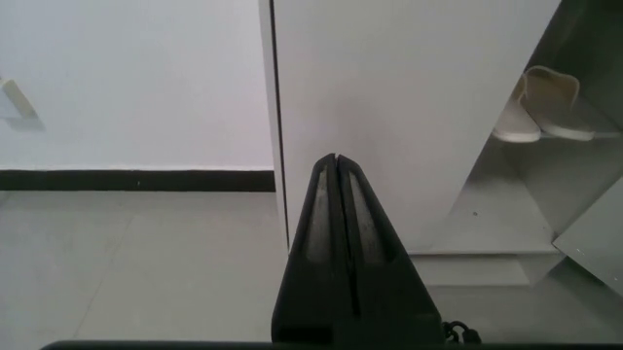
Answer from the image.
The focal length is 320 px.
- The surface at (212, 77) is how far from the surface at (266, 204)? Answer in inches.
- Looks like 13.1 in.
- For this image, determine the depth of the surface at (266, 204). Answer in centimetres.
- About 80.9 cm from the camera.
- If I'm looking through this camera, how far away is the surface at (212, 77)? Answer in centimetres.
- Its depth is about 62.0 cm.
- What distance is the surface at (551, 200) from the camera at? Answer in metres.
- Approximately 0.600 m.
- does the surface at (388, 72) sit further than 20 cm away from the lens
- Yes.
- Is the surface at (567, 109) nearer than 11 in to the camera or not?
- No.
